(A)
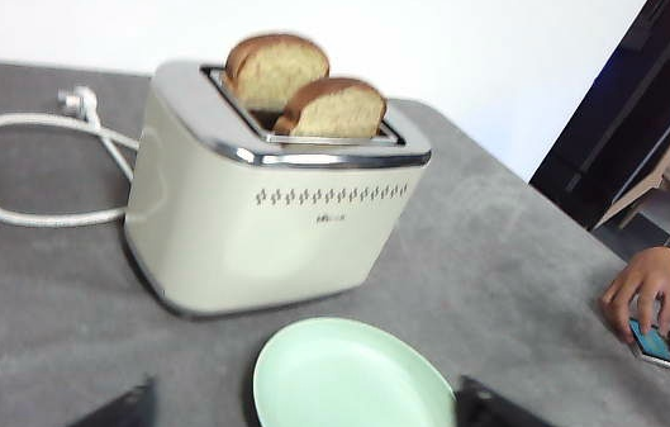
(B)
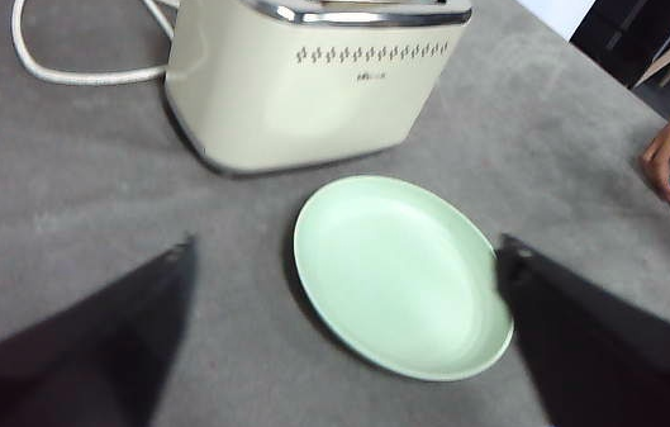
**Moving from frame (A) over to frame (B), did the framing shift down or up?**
down

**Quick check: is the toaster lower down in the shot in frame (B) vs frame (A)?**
no

